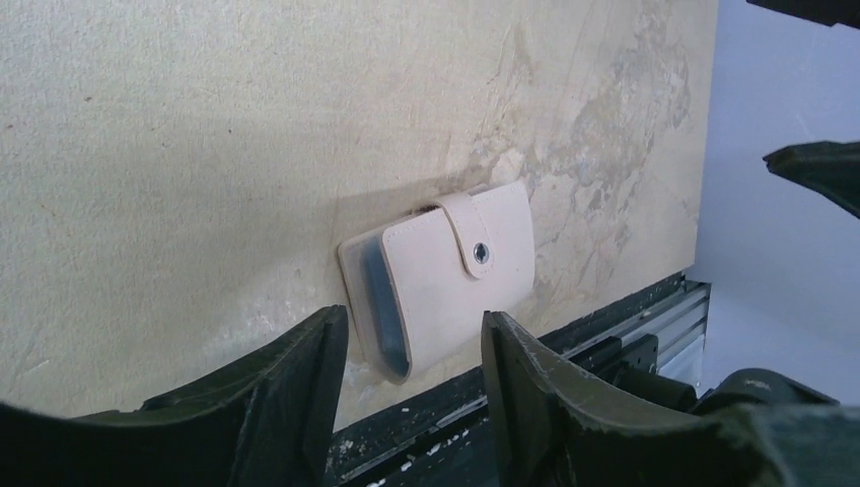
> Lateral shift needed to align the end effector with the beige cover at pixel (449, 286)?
1.4 centimetres right
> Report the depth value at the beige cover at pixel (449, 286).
20.3 centimetres
